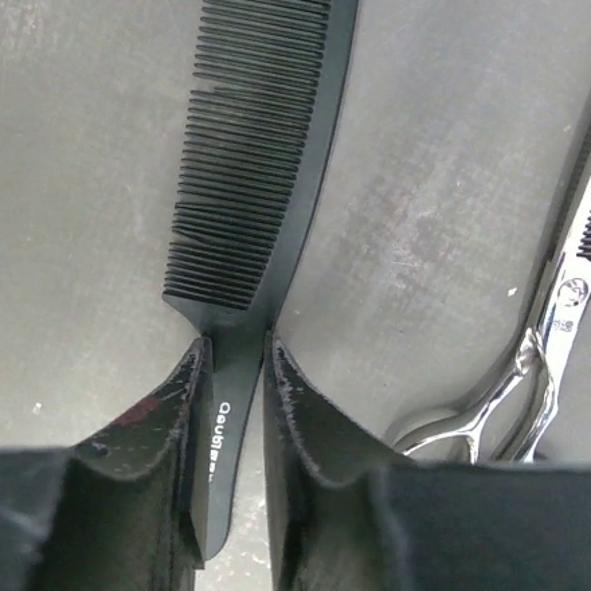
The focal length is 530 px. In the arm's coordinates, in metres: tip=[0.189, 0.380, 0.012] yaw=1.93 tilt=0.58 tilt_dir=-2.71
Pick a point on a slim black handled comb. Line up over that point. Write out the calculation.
Slim black handled comb: pixel (278, 7)
Where the gripper would land: (240, 346)
Offset right in the picture: about 0.008 m
Offset up in the picture: about 0.087 m
Picture right, in the arm's axes = (cos(yaw), sin(yaw)) = (cos(1.93), sin(1.93)) = (-0.352, 0.936)
Picture up, in the arm's axes = (-sin(yaw), cos(yaw)) = (-0.936, -0.352)
Move = offset right * picture right + offset up * picture up = 0.008 * (-0.352, 0.936) + 0.087 * (-0.936, -0.352) = (-0.084, -0.023) m
Target = tip + move = (0.189, 0.380) + (-0.084, -0.023) = (0.105, 0.357) m
Length of the move = sqrt((-0.084)^2 + (-0.023)^2) = 0.087 m
Already lined up (within 0.02 m)? 0.087 >= 0.02, so no
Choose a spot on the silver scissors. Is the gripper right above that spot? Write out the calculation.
Silver scissors: pixel (566, 286)
Where the gripper would land: (240, 346)
Offset right in the picture: about 0.086 m
Offset up in the picture: about 0.021 m
Picture right, in the arm's axes = (cos(yaw), sin(yaw)) = (cos(1.93), sin(1.93)) = (-0.352, 0.936)
Picture up, in the arm's axes = (-sin(yaw), cos(yaw)) = (-0.936, -0.352)
Move = offset right * picture right + offset up * picture up = 0.086 * (-0.352, 0.936) + 0.021 * (-0.936, -0.352) = (-0.050, 0.073) m
Target = tip + move = (0.189, 0.380) + (-0.050, 0.073) = (0.139, 0.453) m
Length of the move = sqrt((-0.050)^2 + 0.073^2) = 0.088 m
Lined up (within 0.02 m)? 0.088 >= 0.02, so no
